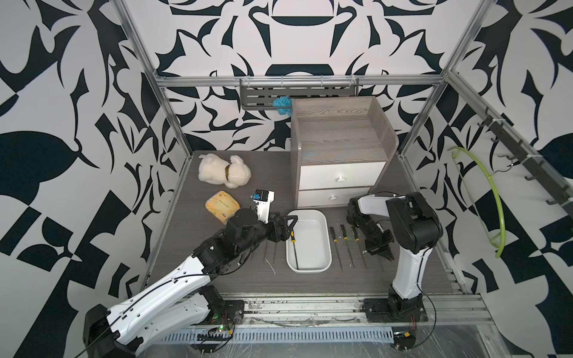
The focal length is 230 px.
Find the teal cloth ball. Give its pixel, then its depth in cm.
(283, 104), 92.1 cm
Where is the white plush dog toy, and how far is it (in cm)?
(213, 169), 99.9 cm
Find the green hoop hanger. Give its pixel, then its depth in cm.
(456, 149), 85.5 cm
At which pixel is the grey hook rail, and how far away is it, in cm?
(527, 154), 60.3 cm
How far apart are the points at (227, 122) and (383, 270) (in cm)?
94.6
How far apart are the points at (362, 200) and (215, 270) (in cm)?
48.6
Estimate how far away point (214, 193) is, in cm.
101.7
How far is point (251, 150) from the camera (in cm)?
125.2
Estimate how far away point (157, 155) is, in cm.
98.5
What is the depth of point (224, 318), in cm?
73.6
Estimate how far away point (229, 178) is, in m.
1.030
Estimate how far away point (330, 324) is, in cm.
73.5
